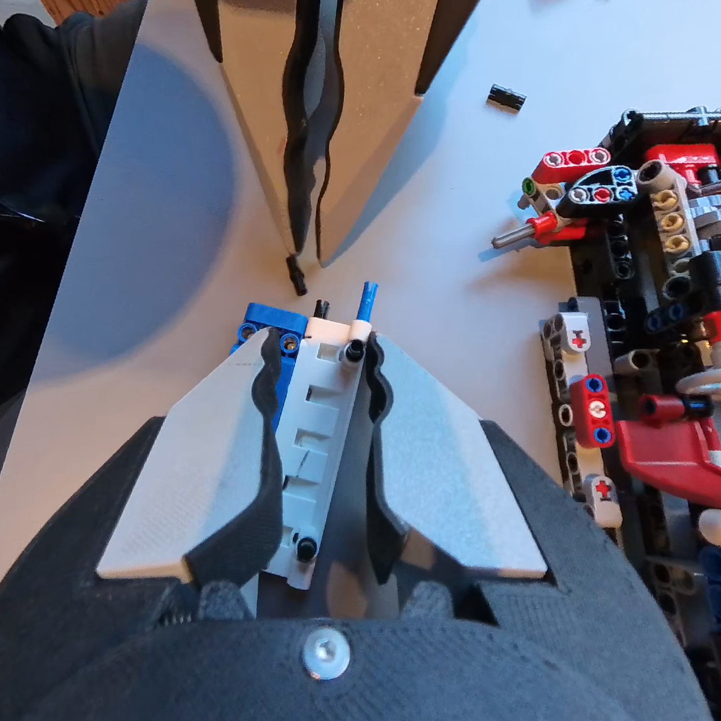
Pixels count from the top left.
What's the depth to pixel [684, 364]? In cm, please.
13.3 centimetres.

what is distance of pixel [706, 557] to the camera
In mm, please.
102 millimetres.

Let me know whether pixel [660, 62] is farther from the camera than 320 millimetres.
No.

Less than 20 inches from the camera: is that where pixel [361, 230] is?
Yes.

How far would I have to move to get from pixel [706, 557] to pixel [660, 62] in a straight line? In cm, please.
21.8 centimetres.

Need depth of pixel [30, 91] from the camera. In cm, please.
22.1 centimetres.

